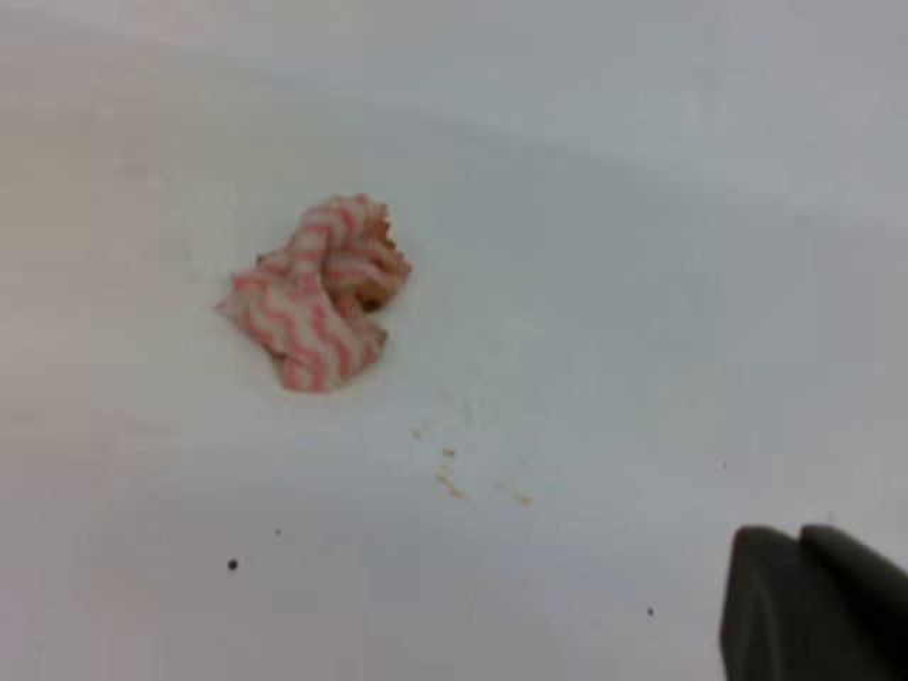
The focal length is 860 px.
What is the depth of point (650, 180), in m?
0.65
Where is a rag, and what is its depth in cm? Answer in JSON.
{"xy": [315, 292], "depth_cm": 38.4}
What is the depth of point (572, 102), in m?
0.65
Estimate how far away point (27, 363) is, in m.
0.35
